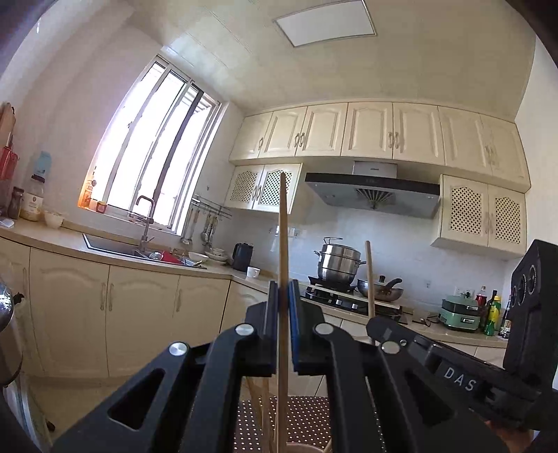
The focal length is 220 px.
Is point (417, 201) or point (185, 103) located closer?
point (417, 201)

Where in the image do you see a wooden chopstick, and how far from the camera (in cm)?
(283, 227), 14.5 cm

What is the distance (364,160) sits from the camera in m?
1.37

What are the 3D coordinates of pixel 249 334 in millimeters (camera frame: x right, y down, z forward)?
(-12, 38, 75)

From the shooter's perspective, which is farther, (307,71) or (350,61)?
(307,71)

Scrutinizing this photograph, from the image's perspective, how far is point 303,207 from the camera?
1.84m

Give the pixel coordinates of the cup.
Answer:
(307, 448)

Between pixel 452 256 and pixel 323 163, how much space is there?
1256mm

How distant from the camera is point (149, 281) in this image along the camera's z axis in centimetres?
93.5

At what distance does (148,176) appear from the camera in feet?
4.75

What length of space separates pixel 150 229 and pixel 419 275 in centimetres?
207.0

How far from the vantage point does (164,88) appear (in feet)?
4.40

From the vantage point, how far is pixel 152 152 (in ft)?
4.63

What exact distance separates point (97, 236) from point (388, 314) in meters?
1.90

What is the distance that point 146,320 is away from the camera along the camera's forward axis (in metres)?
0.92

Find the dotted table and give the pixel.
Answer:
(251, 425)

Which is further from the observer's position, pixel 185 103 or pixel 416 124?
pixel 185 103

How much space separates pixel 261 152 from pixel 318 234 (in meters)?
0.89

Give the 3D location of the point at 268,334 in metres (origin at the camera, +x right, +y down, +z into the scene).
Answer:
(-0.005, 0.040, 0.079)

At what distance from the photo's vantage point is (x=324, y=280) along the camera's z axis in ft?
4.46
